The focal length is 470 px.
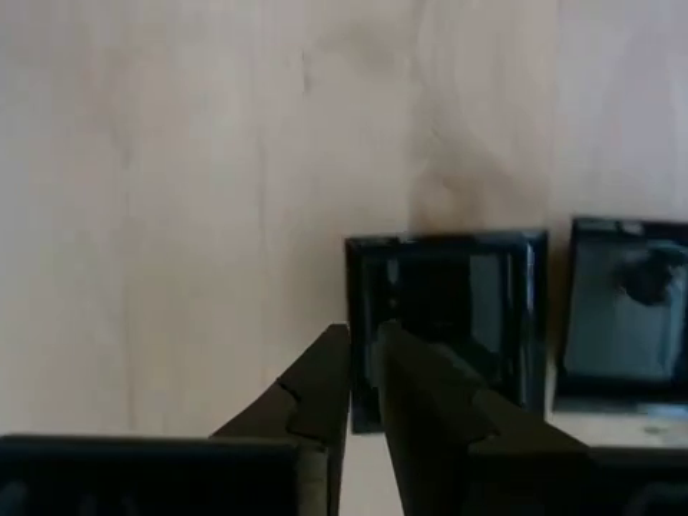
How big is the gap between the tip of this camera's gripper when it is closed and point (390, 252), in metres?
0.036

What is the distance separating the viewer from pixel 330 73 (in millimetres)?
148

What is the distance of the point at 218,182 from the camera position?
0.147 meters

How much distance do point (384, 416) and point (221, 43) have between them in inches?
4.79

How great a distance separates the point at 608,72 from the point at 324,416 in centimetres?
15.4

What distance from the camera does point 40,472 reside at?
33 millimetres

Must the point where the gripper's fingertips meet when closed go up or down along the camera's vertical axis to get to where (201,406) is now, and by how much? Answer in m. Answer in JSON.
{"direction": "down", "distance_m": 0.030}

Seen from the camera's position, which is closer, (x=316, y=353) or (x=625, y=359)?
(x=316, y=353)

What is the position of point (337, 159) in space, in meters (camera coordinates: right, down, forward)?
(-0.002, -0.032, 0.151)

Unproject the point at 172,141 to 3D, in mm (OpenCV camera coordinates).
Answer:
(-55, -37, 144)

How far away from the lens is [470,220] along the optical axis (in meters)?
0.158

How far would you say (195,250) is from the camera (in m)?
0.148

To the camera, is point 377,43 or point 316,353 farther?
point 377,43

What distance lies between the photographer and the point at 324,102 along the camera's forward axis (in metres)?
0.149

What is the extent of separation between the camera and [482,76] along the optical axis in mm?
154

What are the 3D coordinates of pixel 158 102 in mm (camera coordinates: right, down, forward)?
(-59, -49, 143)

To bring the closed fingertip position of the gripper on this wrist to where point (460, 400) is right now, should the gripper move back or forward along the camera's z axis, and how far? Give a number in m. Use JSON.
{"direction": "back", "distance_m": 0.040}

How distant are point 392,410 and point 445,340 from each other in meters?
0.064

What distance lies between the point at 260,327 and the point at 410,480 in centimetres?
9.1

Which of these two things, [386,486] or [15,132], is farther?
[386,486]

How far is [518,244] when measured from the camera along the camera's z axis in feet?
0.453

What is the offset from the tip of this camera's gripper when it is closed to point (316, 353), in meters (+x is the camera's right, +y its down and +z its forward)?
(-0.007, -0.002, -0.023)

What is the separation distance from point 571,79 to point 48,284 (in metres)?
0.184

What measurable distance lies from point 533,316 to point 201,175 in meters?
0.111

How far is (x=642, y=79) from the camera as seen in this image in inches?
6.31
